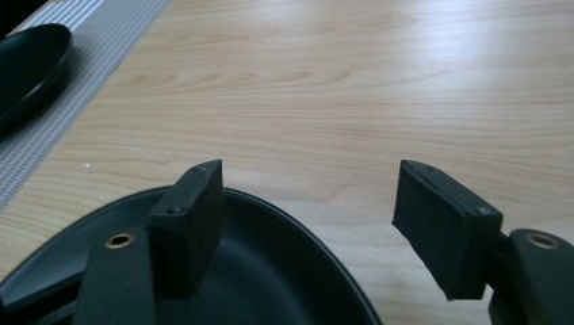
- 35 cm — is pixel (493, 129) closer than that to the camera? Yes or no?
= yes
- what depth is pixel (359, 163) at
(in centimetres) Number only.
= 18.0
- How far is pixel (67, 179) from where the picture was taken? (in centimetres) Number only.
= 24.5
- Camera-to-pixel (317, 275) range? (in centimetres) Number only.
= 11.9
